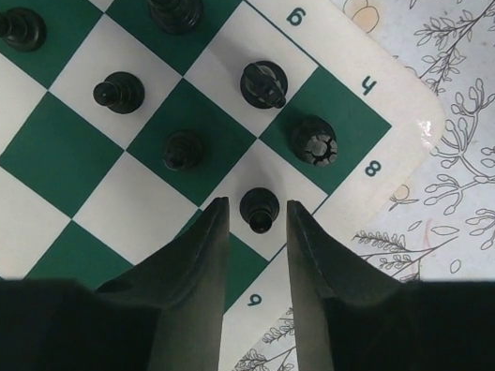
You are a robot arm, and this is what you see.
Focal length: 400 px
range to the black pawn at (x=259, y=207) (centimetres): 15.8
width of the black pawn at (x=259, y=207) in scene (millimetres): 16
